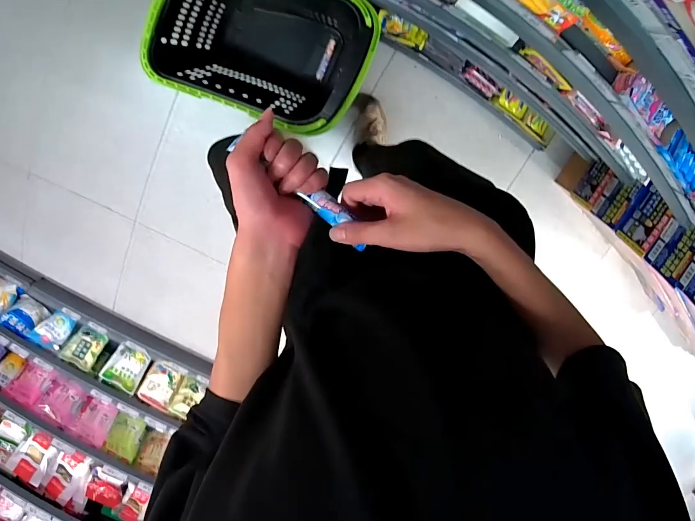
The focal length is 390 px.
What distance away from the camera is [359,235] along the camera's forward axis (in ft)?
1.178

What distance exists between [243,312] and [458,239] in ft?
0.662

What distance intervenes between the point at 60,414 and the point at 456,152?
1.809 metres

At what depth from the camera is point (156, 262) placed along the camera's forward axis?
1.476m

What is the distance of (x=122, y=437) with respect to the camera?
1.255 metres

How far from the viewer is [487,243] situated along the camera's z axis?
32.8cm

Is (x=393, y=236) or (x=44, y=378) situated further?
(x=44, y=378)

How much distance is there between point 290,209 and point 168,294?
139.7 centimetres

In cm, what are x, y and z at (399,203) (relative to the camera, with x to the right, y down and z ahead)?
(4.7, -5.0, 34.4)

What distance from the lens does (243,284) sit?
34.1cm

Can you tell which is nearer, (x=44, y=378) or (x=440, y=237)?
(x=440, y=237)

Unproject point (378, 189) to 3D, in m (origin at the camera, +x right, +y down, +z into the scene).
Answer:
(0.029, -0.064, 0.356)

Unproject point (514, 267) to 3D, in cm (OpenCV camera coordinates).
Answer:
(15.0, 0.2, 32.8)

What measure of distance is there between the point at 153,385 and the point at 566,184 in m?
1.929

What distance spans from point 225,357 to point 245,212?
0.135m

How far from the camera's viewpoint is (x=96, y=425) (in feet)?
4.039

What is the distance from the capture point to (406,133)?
50.50 inches

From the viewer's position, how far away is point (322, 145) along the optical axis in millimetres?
1301

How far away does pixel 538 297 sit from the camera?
32.8cm

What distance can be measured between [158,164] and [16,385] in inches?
41.83
